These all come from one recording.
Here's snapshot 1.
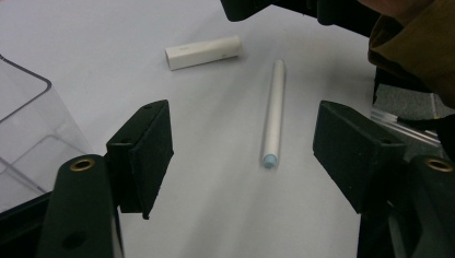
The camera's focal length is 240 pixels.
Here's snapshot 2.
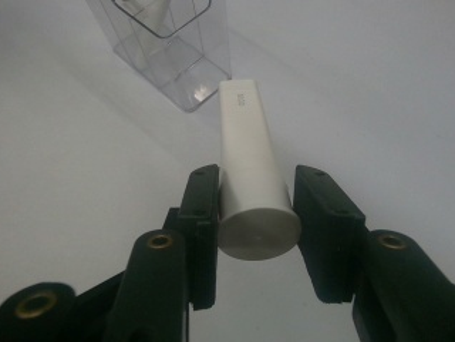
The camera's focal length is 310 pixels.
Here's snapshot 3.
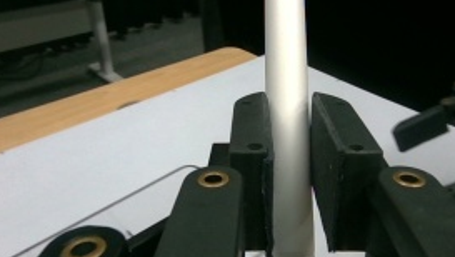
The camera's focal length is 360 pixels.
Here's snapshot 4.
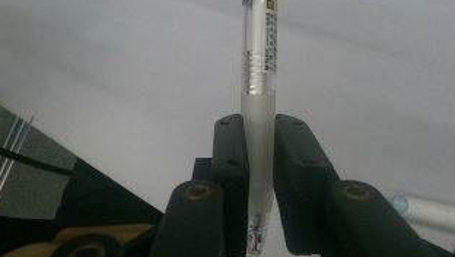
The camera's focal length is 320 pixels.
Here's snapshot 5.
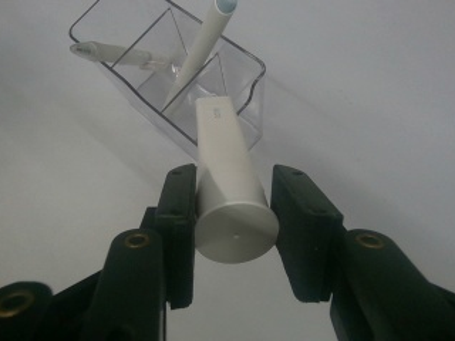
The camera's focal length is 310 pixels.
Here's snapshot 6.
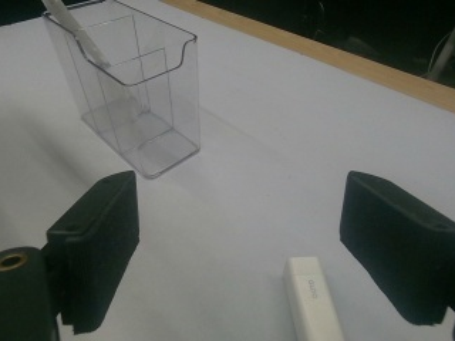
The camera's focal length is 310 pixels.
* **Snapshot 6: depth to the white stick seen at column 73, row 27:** 22.5 centimeters
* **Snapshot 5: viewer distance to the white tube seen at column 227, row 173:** 9.9 centimeters
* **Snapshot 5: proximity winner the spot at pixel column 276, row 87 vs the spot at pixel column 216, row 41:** the spot at pixel column 216, row 41
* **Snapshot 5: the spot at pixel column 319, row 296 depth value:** 8.1 centimeters
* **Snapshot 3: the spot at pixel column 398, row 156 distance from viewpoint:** 37.1 centimeters
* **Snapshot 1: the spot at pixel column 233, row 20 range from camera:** 16.8 centimeters
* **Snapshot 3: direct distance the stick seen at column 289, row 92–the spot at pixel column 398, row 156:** 30.6 centimeters
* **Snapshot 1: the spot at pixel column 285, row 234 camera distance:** 18.0 centimeters
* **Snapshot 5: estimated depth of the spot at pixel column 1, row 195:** 28.6 centimeters
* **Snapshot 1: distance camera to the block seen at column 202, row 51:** 27.1 centimeters
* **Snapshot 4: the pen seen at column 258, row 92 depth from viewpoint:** 8.4 centimeters
